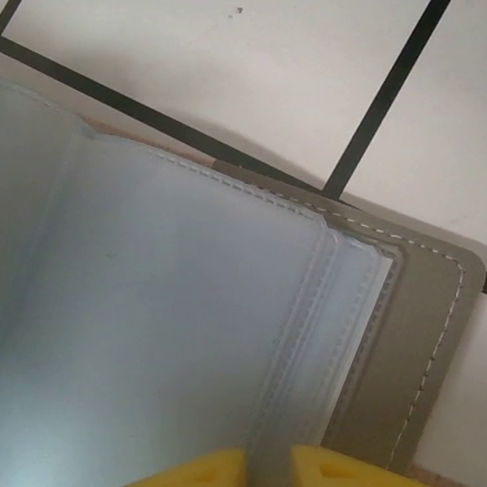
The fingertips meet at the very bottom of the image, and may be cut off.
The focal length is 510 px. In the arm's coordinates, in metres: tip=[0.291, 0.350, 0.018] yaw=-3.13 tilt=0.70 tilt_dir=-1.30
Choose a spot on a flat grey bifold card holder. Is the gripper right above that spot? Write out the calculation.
Flat grey bifold card holder: pixel (414, 346)
Going straight down, the gripper lands at: (270, 473)
Error right in the picture ~ 0.028 m
Error up in the picture ~ 0.024 m
Picture right, in the arm's axes = (cos(yaw), sin(yaw)) = (cos(-3.13), sin(-3.13)) = (-1.000, -0.012)
Picture up, in the arm's axes = (-sin(yaw), cos(yaw)) = (0.012, -1.000)
Move = error right * picture right + error up * picture up = 0.028 * (-1.000, -0.012) + 0.024 * (0.012, -1.000) = (-0.028, -0.024) m
Goal = tip + move = (0.291, 0.350) + (-0.028, -0.024) = (0.263, 0.326) m
Length of the move = sqrt((-0.028)**2 + (-0.024)**2) = 0.037 m
Lined up (within 0.02 m)? 0.037 >= 0.02, so no
